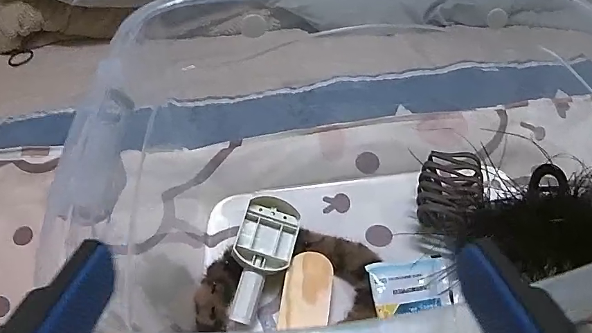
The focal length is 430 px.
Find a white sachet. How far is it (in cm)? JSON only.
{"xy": [408, 283], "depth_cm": 30.7}
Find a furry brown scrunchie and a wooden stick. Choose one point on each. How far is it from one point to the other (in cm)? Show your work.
Furry brown scrunchie: at (217, 291), depth ≈ 31.9 cm
Wooden stick: at (304, 291), depth ≈ 31.3 cm
Offset across the image ≈ 6.9 cm
Depth offset = 31.9 − 31.3 = 0.6 cm
Total distance = √(offset across the image² + depth offset²) = √(6.9² + 0.6²) = 6.9 cm
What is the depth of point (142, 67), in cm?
27.3
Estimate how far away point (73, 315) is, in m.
0.081
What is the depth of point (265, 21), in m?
0.311
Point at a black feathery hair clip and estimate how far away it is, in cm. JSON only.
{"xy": [557, 224], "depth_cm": 26.6}
